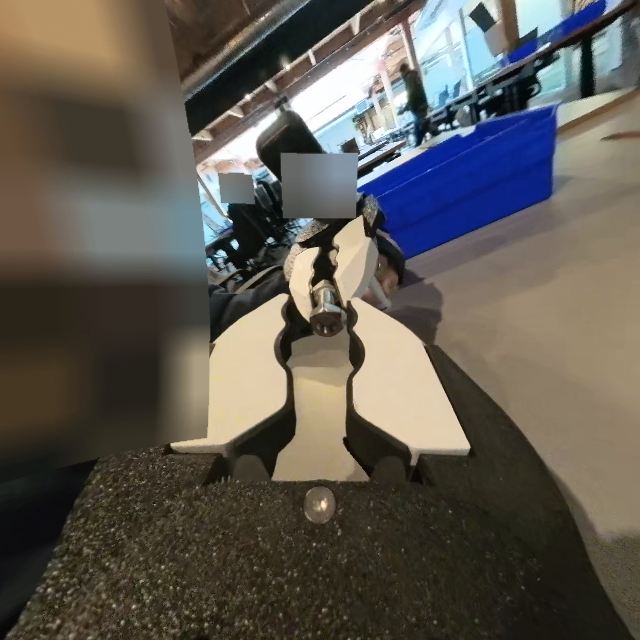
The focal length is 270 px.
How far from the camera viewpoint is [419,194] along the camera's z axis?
347 mm

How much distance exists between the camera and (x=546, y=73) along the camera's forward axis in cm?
378.9

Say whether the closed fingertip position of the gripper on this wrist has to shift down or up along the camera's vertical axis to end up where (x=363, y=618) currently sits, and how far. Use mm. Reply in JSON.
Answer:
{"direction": "down", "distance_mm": 51}

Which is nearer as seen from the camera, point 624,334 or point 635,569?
point 635,569

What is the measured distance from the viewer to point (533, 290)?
0.230 metres

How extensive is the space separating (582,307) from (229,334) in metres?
0.243

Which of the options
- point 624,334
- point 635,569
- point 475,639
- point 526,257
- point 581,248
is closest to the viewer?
point 475,639

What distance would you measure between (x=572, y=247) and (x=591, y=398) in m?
0.176

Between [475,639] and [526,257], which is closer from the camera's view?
[475,639]

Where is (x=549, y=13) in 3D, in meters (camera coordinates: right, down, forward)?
(3.605, -4.822, 4.224)

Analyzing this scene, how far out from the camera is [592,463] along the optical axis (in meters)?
0.125

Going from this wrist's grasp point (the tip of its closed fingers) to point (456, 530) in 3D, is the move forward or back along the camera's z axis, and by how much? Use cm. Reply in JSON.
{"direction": "back", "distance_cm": 9.7}

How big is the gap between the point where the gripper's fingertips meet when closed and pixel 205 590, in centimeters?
11.6

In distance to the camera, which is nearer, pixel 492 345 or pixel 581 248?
pixel 492 345

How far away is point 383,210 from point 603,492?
33.0 centimetres

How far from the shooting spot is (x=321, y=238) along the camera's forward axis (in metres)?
0.236

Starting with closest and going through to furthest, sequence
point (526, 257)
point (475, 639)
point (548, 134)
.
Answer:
point (475, 639)
point (526, 257)
point (548, 134)

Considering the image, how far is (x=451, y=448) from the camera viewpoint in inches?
2.43

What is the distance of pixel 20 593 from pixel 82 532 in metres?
0.235

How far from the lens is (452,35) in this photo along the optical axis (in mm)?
4829

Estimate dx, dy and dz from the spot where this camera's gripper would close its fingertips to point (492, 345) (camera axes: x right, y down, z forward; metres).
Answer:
(0.132, 0.030, 0.062)

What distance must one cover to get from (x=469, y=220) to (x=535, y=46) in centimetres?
370.5

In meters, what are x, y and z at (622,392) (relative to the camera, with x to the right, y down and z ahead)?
(0.160, 0.039, 0.142)

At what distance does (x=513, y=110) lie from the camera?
317.4cm

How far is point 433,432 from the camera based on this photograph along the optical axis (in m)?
0.065

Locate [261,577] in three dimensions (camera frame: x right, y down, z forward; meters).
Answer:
(-0.009, 0.039, 0.040)

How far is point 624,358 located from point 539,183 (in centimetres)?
28.2
